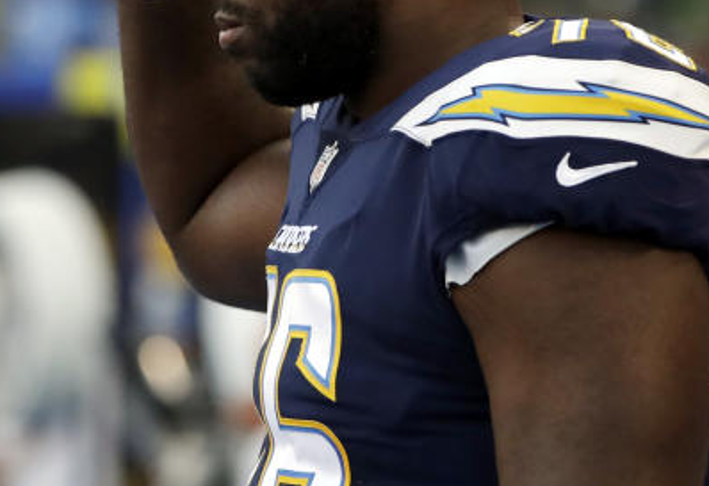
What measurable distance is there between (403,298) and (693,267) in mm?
288

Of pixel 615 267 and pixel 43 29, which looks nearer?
pixel 615 267

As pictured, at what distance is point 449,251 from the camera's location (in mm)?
4077

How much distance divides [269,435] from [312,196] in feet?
0.77

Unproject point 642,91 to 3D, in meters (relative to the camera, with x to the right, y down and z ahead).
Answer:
(0.25, -0.13, 4.11)

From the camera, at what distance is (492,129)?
4065 mm

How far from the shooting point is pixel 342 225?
171 inches

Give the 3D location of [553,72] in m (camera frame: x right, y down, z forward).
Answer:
(0.17, -0.15, 4.16)

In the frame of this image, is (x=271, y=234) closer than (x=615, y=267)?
No

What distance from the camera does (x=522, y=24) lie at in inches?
182

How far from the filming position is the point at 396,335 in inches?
165

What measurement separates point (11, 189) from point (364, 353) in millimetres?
12034

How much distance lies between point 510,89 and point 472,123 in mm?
60

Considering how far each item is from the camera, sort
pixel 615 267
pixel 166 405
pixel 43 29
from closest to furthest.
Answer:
pixel 615 267, pixel 166 405, pixel 43 29

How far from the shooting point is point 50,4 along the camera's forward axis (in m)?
29.2

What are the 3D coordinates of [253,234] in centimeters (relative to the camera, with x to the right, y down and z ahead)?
(-11, -1, 530)

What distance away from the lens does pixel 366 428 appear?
4260 mm

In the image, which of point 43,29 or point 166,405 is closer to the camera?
point 166,405

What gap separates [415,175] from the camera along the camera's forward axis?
424 cm

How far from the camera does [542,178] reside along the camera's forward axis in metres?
3.97

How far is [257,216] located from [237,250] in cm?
5

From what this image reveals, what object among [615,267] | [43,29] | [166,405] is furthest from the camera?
[43,29]

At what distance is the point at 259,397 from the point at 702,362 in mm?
678
